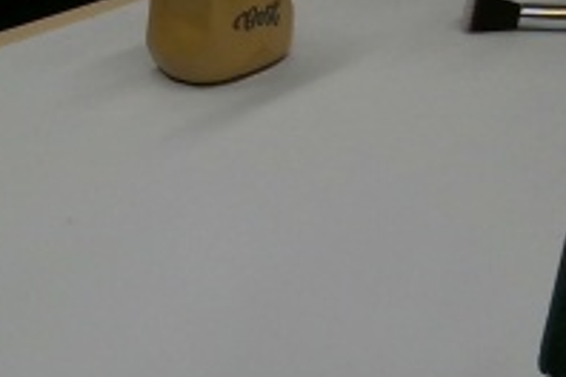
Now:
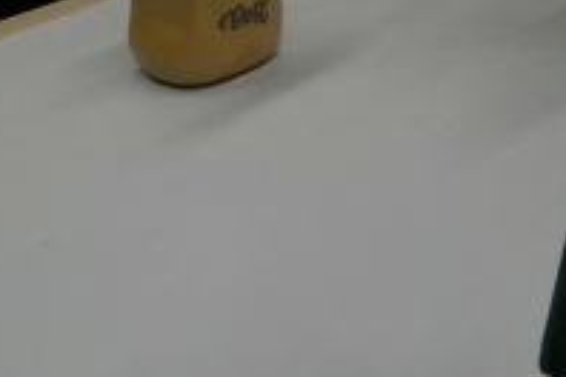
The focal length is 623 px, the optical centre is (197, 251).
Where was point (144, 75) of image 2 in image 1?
[161, 73]
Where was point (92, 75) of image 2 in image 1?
[111, 74]
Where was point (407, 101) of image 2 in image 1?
[413, 99]
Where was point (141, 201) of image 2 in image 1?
[158, 187]
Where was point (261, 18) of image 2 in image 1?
[273, 20]
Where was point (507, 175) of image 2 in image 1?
[507, 166]
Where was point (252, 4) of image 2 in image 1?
[265, 6]
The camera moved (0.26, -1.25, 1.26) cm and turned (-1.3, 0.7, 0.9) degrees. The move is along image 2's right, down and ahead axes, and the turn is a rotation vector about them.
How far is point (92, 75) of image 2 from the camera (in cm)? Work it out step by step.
Match in image 1: (111, 74)
Lens distortion: small
Corrected for the turn = (111, 74) rotated by (1.3, -0.7, -0.9) degrees = (100, 60)
Disparity in y = 60 − 75 = -15 px
Pixels from centre = 60 − 251 = -191 px
Depth = (focal length × move down − pixels from centre × move ahead) ÷ disparity = (623 × (-1.25) − (-191) × 1.26) ÷ (-15) = (-778.75 − (-240.66)) ÷ (-15) = -538.09 ÷ (-15) = 35.9 cm
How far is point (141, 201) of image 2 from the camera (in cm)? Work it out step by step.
Match in image 1: (158, 187)
Lens distortion: small
Corrected for the turn = (158, 187) rotated by (1.3, -0.7, -0.9) degrees = (149, 173)
Disparity in y = 173 − 201 = -28 px
Pixels from centre = 173 − 251 = -78 px
Depth = (focal length × move down − pixels from centre × move ahead) ÷ disparity = (623 × (-1.25) − (-78) × 1.26) ÷ (-28) = (-778.75 − (-98.28)) ÷ (-28) = -680.47 ÷ (-28) = 24.3 cm
